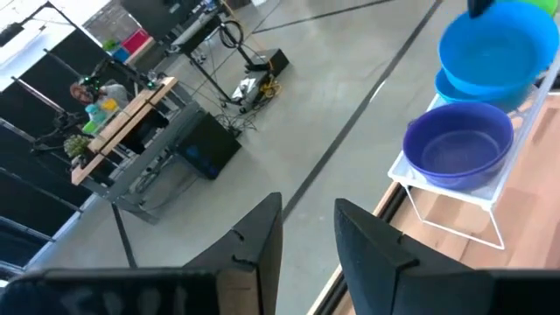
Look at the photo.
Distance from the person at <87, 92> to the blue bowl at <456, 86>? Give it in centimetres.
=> 338.4 cm
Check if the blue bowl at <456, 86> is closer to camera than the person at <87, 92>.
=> Yes
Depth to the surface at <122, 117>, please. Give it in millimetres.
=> 2548 mm
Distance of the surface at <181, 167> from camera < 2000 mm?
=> No
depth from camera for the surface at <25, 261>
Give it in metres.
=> 3.880 m
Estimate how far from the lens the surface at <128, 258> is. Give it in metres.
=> 2.732 m
